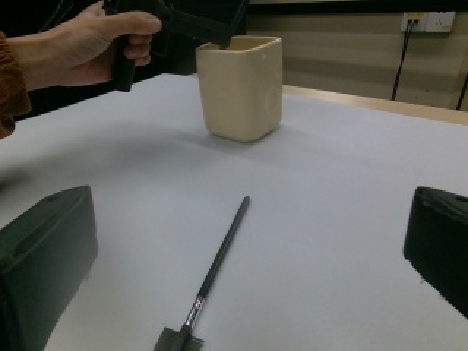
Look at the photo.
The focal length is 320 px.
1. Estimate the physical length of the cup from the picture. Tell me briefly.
Judging from the image, the cup is about 13.8 centimetres long.
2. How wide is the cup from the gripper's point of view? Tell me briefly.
Side to side, the width of the cup is about 9.8 centimetres.
